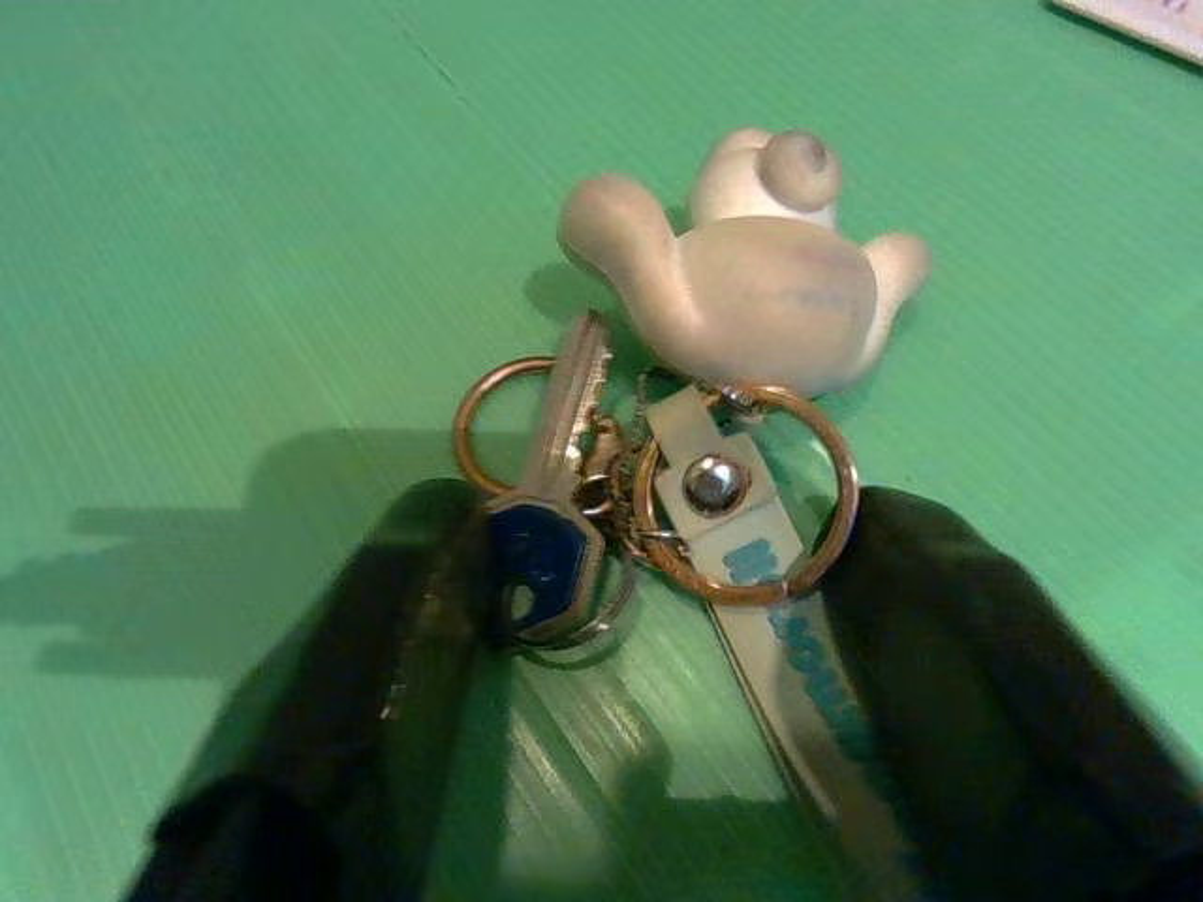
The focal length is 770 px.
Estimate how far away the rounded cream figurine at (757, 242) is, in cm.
10.2
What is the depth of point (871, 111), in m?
0.137
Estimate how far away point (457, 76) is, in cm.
14.1
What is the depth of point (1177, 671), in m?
0.097
